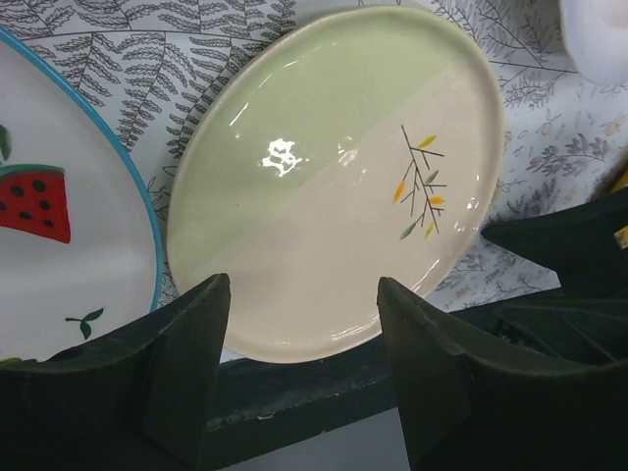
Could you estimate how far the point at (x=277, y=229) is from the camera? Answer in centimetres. about 20.0 centimetres
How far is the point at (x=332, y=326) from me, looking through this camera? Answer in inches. about 10.3 inches
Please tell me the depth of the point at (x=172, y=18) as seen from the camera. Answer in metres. about 0.139 metres
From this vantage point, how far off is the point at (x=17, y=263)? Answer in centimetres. about 15.0 centimetres
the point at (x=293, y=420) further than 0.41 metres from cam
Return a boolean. false
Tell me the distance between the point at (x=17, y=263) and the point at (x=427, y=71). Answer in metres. about 0.204 metres
